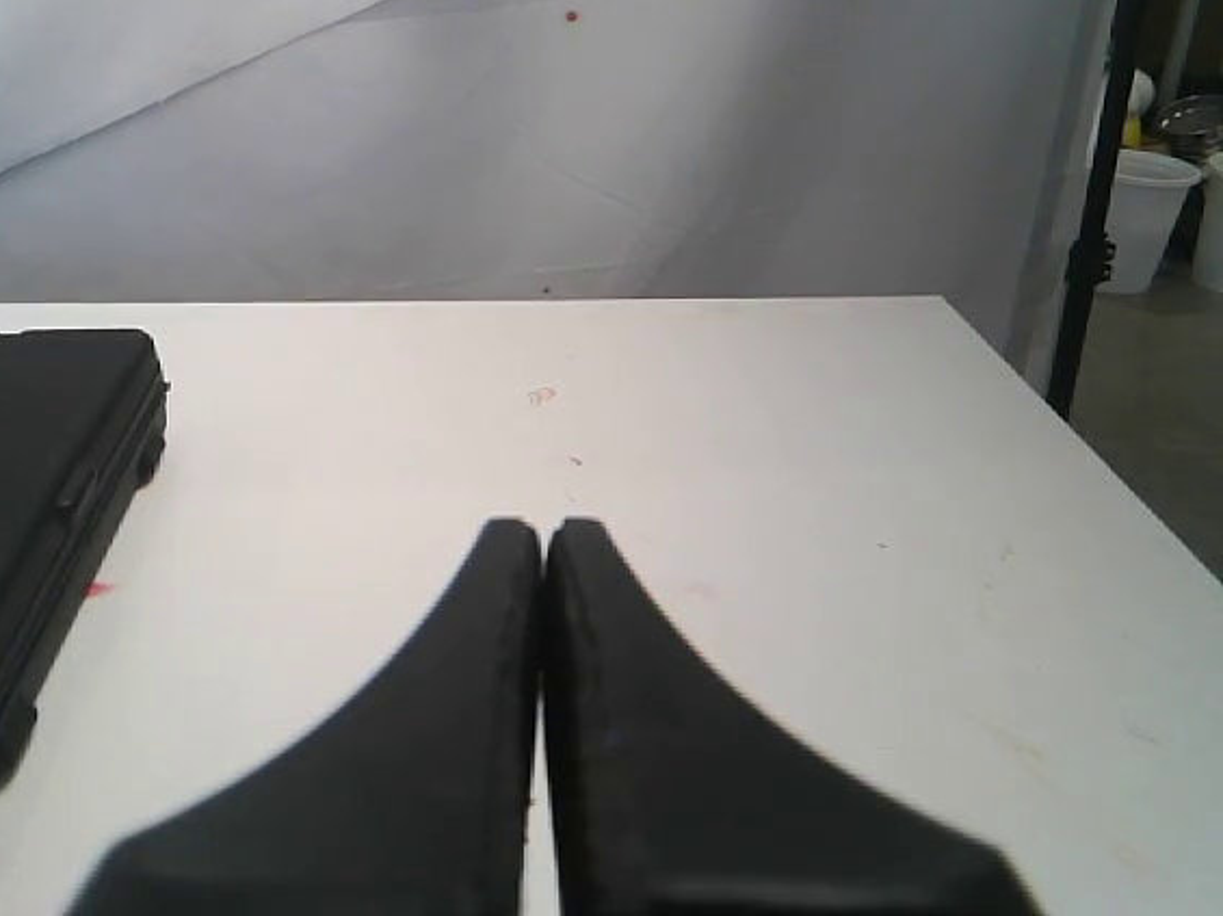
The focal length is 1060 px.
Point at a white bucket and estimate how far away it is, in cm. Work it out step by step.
Pixel: (1152, 185)
Opposite edges: (1128, 294), (1163, 155)
Size in pixels = √((1163 − 1128)² + (294 − 155)²) = 143 px
Physical size ≈ 37.4 cm
Distance from the camera = focal length × physical size ÷ size in pixels = 1060 × 37.4 ÷ 143 = 277.2 cm
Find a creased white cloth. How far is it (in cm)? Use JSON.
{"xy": [18, 11], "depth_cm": 86.4}
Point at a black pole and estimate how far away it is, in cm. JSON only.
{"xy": [1089, 256], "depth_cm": 96.3}
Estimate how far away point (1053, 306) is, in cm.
103.7
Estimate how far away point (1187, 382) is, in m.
2.256
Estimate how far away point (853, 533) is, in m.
0.483
